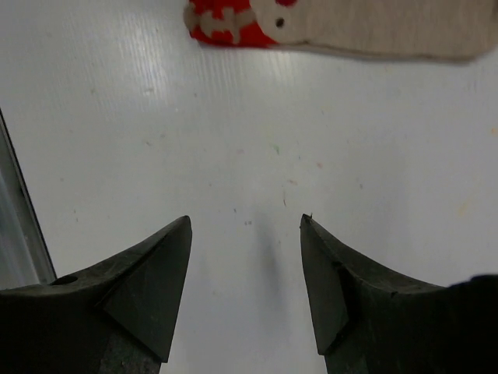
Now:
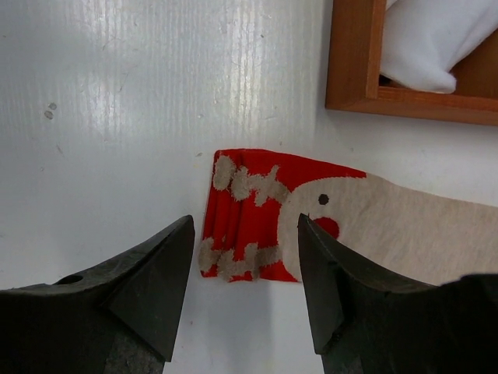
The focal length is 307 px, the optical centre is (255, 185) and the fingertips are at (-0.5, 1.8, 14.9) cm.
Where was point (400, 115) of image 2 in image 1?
out of view
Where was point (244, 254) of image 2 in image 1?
[222, 15]
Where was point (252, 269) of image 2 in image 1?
[232, 30]
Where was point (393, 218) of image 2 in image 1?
out of view
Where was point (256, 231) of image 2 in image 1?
out of view
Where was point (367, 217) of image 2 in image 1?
out of view
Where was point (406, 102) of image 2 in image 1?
out of view
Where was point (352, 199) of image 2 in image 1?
out of view
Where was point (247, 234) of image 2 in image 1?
out of view
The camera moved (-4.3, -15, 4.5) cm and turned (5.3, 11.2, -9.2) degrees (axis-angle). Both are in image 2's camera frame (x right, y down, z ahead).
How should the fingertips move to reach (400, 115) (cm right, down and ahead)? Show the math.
Match in image 1: out of view, so can't triangulate
Estimated depth ≈ 19.6 cm
Right of the camera = (x - centre x) * depth / focal length = (400 - 255) * 19.6 / 307 = 9.3 cm
Down from the camera = (y - centre y) * depth / focal length = (115 - 185) * 19.6 / 307 = -4.5 cm
Offset = (right, down, depth) - fingertips = (9.3, -4.5, 19.6) - (-0.5, 1.8, 14.9) = (9.8, -6.3, 4.7) cm
Between the fingers? no
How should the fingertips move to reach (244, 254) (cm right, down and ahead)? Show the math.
Match in image 1: (222, 15)
Lens distortion: small
Without the rotation = (222, 15) rotated by (-5.3, -11.2, 9.2) degrees = (188, 38)
Parallax in y = 38 - 254 = -216 px
Pixels from centre = 38 - 185 = -147 px
Depth = (focal length * move down - pixels from centre * move ahead) / parallax = (307 * (-15) - (-147) * 4.5) / (-216) = (-4605 - (-661.5)) / (-216) = -3943.5 / (-216) = 18.3 cm
Right of the camera = (x - centre x) * depth / focal length = (244 - 255) * 18.3 / 307 = -0.7 cm
Down from the camera = (y - centre y) * depth / focal length = (254 - 185) * 18.3 / 307 = 4.1 cm
Offset = (right, down, depth) - fingertips = (-0.7, 4.1, 18.3) - (-0.5, 1.8, 14.9) = (-0.2, 2.3, 3.4) cm
Between the fingers? no
